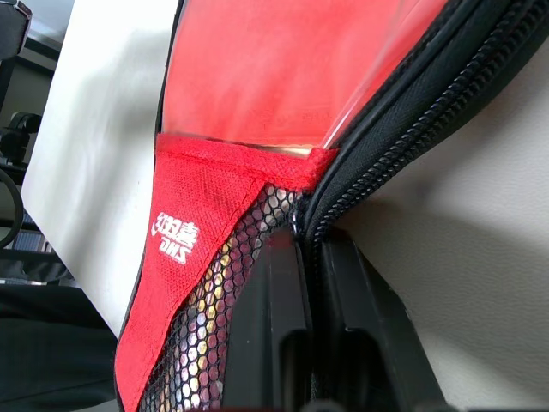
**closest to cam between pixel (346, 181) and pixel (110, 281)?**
pixel (346, 181)

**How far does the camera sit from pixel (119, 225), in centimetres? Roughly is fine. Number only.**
25

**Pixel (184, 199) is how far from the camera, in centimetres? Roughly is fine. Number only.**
12

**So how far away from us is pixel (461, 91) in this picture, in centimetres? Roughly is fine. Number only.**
6

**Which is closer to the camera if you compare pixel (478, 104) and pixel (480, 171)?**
pixel (478, 104)

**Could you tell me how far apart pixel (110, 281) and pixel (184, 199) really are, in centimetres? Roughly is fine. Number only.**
16

